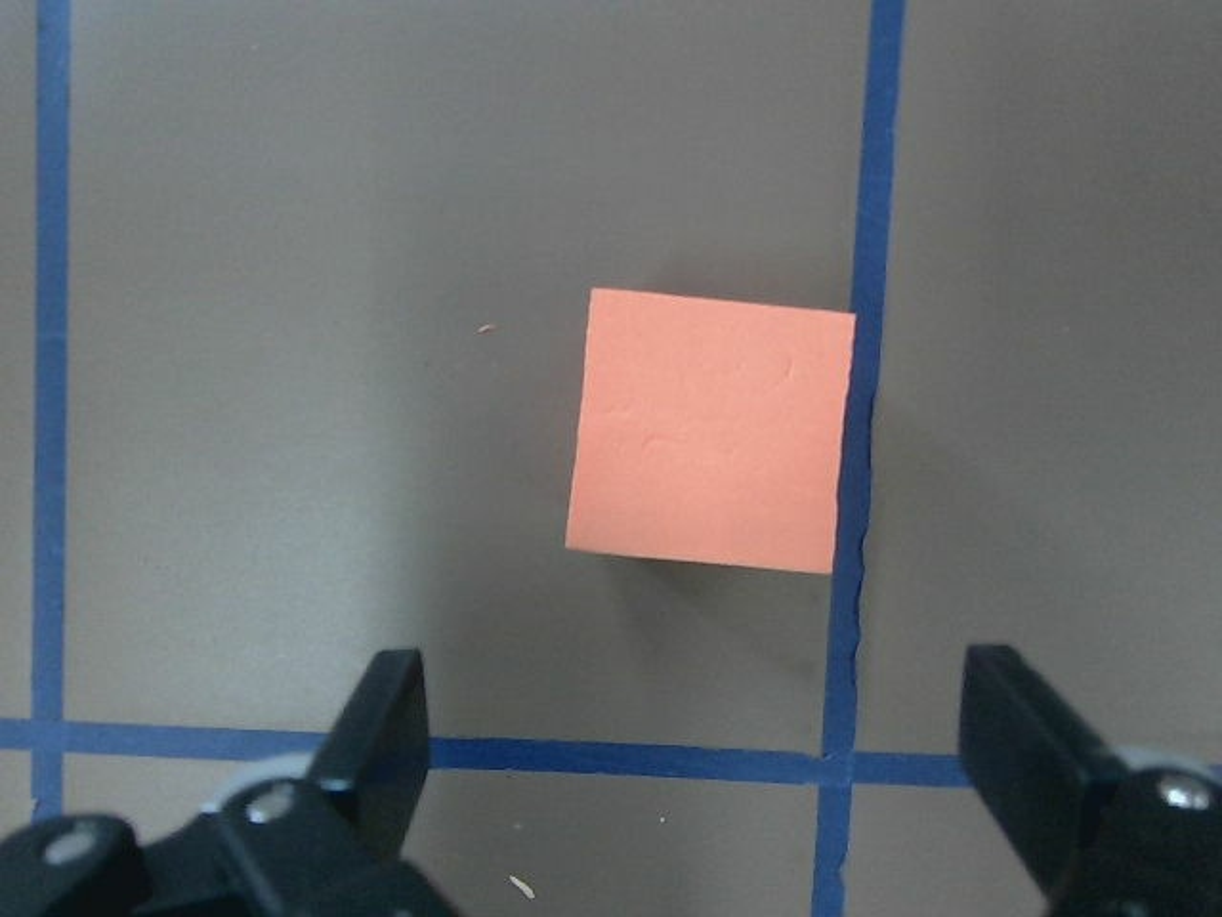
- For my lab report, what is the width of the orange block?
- 5.9 centimetres
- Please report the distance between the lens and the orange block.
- 20.3 centimetres
